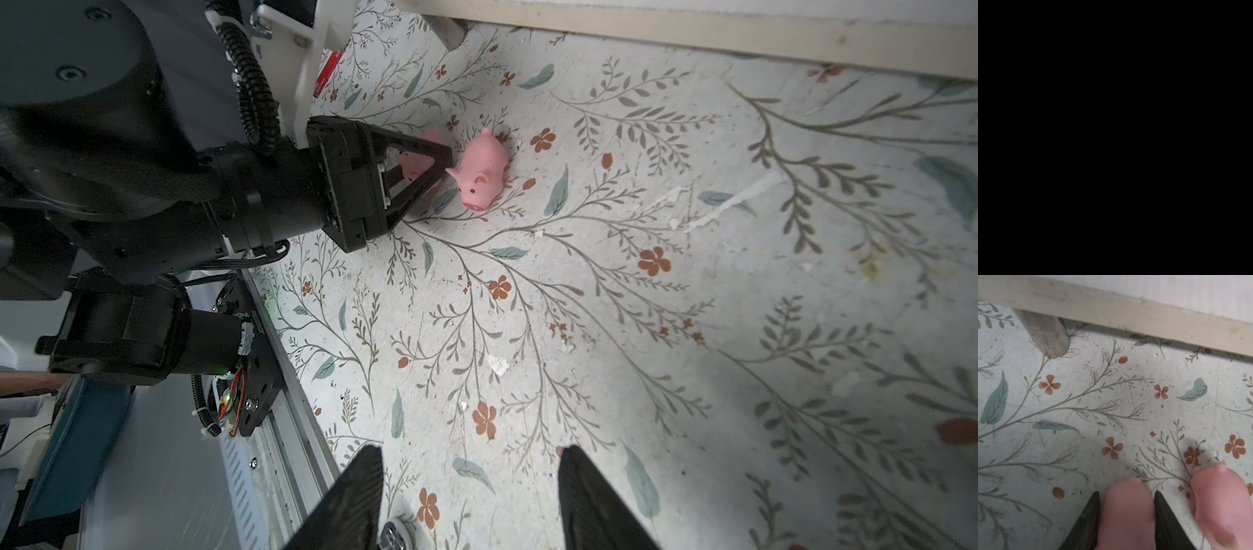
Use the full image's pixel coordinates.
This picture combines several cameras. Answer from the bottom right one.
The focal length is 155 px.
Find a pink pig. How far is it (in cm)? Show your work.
Position in the image: (1126, 515)
Endpoints: (1101, 513), (1154, 513)
Size in the image = 1154 - 1101 = 53 px
Physical size ≈ 2.9 cm
Depth = focal length * physical size / size in the image = 155 * 2.9 / 53 = 8.5 cm
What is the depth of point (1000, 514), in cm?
9.1
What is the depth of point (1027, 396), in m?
0.11
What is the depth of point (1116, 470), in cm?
10.4
